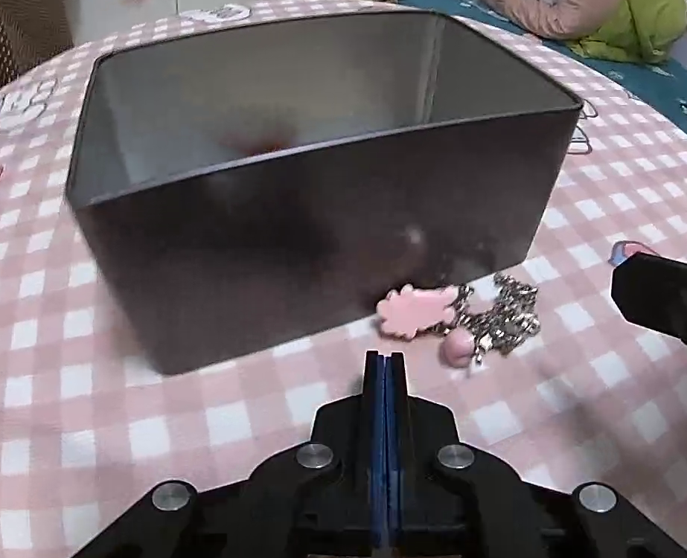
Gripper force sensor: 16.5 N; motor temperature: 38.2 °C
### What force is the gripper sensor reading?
16.5 N

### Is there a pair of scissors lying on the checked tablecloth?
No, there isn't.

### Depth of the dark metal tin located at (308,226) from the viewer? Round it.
About 4 in.

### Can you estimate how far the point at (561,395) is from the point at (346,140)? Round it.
About 4 in.

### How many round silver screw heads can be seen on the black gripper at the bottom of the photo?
There are four round silver screw heads.

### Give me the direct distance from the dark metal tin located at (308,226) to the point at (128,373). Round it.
About 3 in.

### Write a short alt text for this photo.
A black gripper points toward an open metal container and a silver chain with pink charms on a pink and white checked tablecloth.

